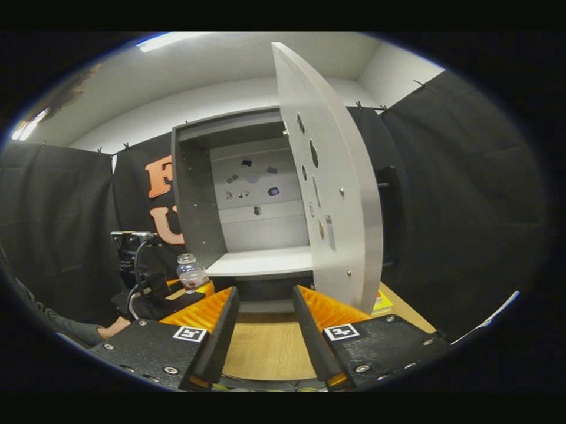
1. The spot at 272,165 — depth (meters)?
The spot at 272,165 sits 0.909 meters from the camera.
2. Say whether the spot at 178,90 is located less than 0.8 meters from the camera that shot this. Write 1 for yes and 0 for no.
0
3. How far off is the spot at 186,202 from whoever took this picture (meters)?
The camera is separated from the spot at 186,202 by 0.561 meters.
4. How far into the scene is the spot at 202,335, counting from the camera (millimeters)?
The spot at 202,335 appears at a camera distance of 66 millimeters.
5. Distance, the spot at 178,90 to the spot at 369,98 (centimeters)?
Between the spot at 178,90 and the spot at 369,98, the distance is 197.4 centimeters.
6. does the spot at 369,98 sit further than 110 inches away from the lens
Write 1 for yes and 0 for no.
0
